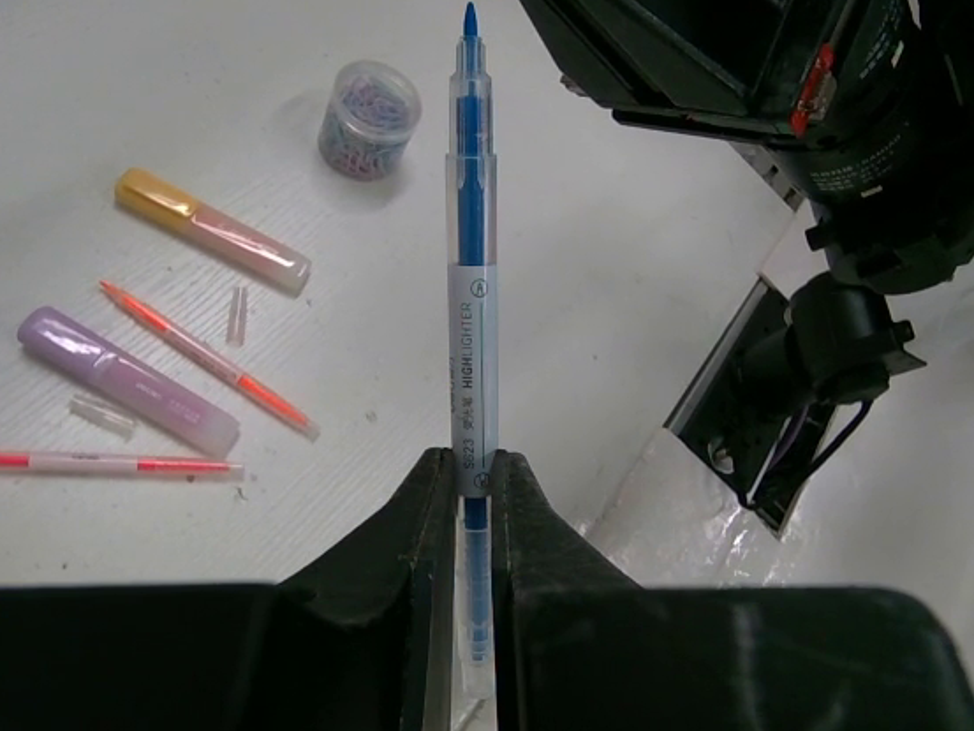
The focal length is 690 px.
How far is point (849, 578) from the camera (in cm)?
54.9
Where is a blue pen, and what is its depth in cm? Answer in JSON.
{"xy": [472, 291], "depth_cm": 13.1}
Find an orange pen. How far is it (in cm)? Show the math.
Position in the image: (162, 326)
Edges: (100, 286), (320, 433)
Apparent size = sqrt((320 - 100)**2 + (433 - 286)**2) = 265 px
Actual size ~ 14.7 cm
Distance = focal length * actual size / apparent size = 690 * 14.7 / 265 = 38.3 cm
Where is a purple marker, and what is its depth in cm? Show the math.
Position in the image: (50, 333)
Edges: (118, 400), (140, 362)
Apparent size = sqrt((140 - 118)**2 + (400 - 362)**2) = 44 px
Actual size ~ 2.3 cm
Distance = focal length * actual size / apparent size = 690 * 2.3 / 44 = 36.1 cm
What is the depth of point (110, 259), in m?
0.392
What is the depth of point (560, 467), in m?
0.475
